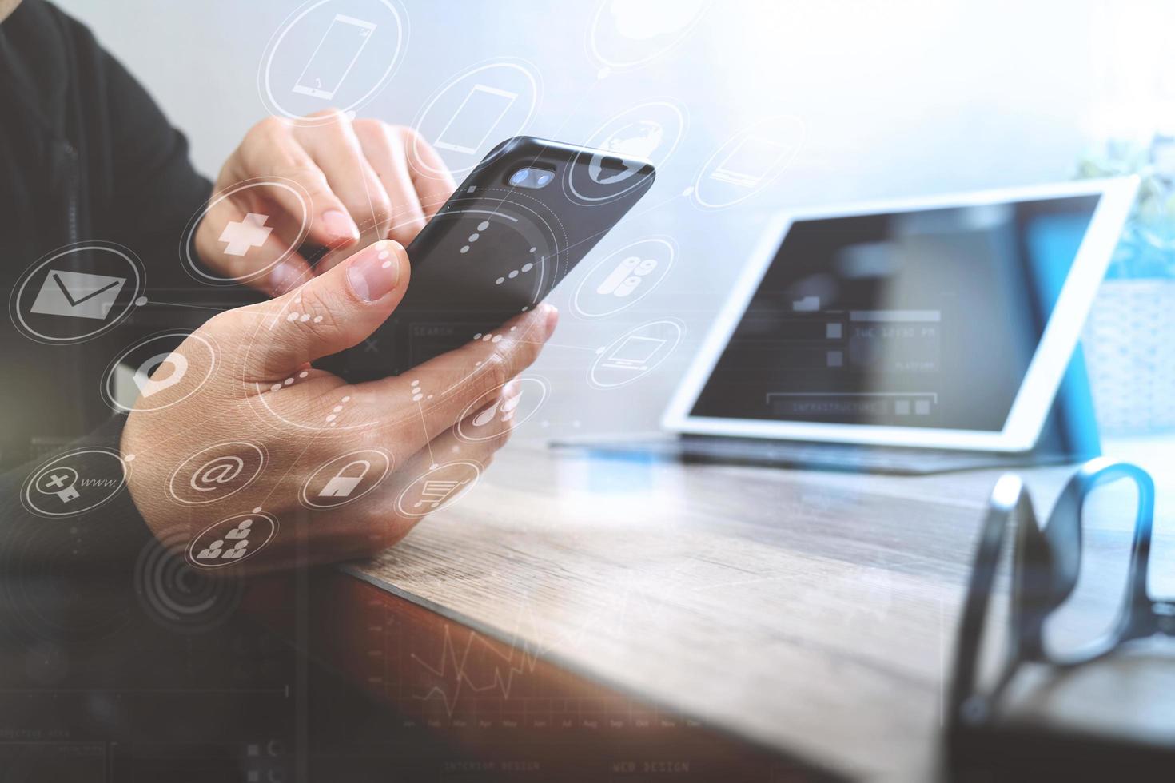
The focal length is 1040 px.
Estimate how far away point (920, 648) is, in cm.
33.3
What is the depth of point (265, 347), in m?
0.38
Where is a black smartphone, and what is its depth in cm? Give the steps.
Pixel: (499, 247)
Opposite edges: (342, 375), (615, 153)
Apparent span = √((615 − 342)² + (375 − 153)²) = 352 px
Actual span ≈ 12.9 cm
Distance from the camera = focal length × actual span ÷ apparent span = 1040 × 12.9 ÷ 352 = 38.1 cm
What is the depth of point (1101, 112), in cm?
40.1
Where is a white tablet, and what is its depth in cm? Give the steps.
Pixel: (906, 318)
Opposite edges: (674, 395), (1110, 255)
Apparent span = √((1110 − 674)² + (395 − 255)²) = 458 px
Actual span ≈ 21.4 cm
Distance from the camera = focal length × actual span ÷ apparent span = 1040 × 21.4 ÷ 458 = 48.6 cm
